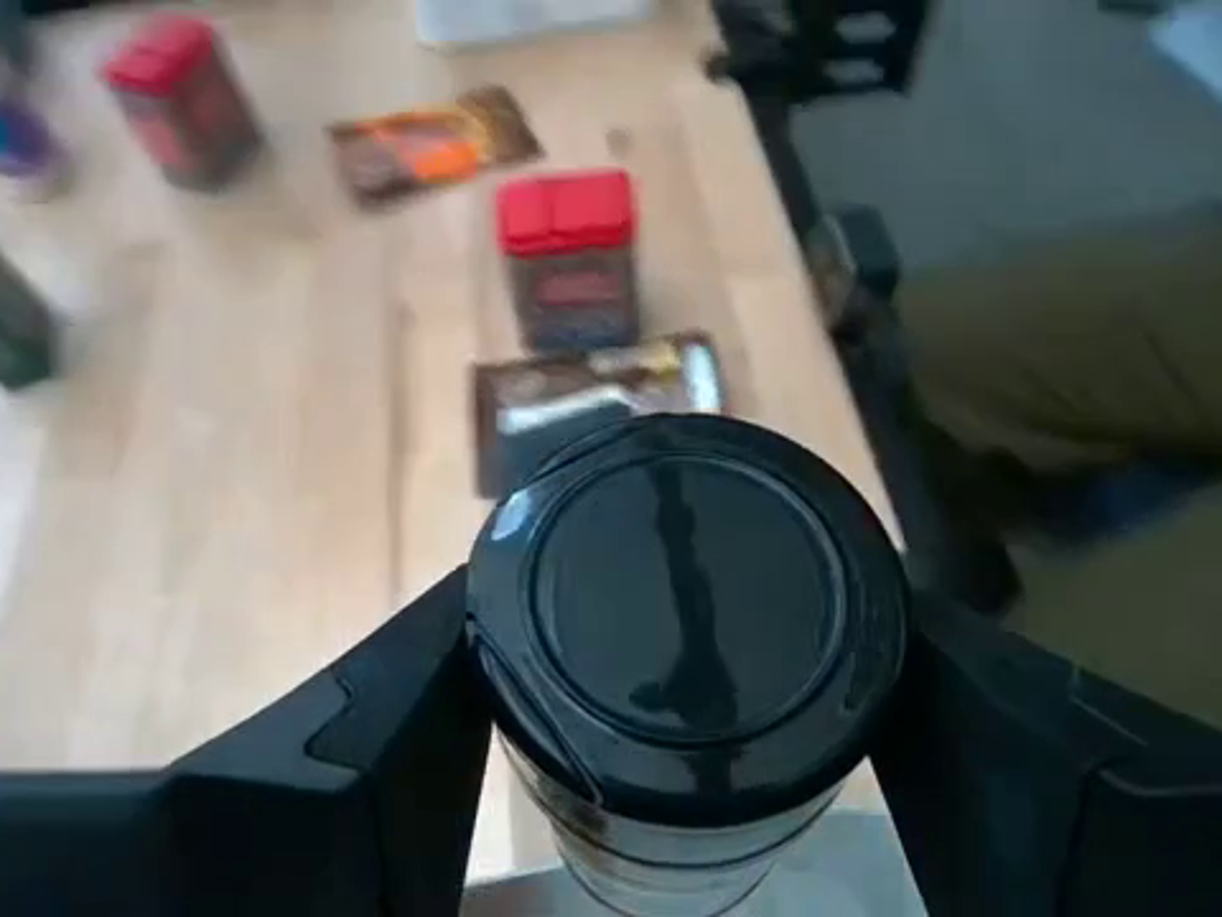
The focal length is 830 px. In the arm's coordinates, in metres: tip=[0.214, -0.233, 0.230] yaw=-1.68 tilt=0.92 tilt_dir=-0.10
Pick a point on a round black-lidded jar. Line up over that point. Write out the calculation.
Round black-lidded jar: pixel (688, 584)
Spot straight below the gripper: (660, 610)
Offset right in the image ≈ 0.001 m
Offset up in the image ≈ -0.009 m, after correcting for the viewing angle (in raw pixels, the point is above the landing spot)
Image right, in the arm's axes = (cos(yaw), sin(yaw)) = (cos(-1.68), sin(-1.68)) = (-0.109, -0.994)
Image up, in the arm's axes = (-sin(yaw), cos(yaw)) = (0.994, -0.109)
Move = offset right × image right + offset up × image up = 0.001 × (-0.109, -0.994) + (-0.009) × (0.994, -0.109) = (-0.009, 0.000) m
New position = tip + move = (0.214, -0.233) + (-0.009, 0.000) = (0.205, -0.233) m
Length of the move = √((-0.009)² + 0.000²) = 0.009 m
Lined up already (within 0.02 m)? 0.009 < 0.02, so yes
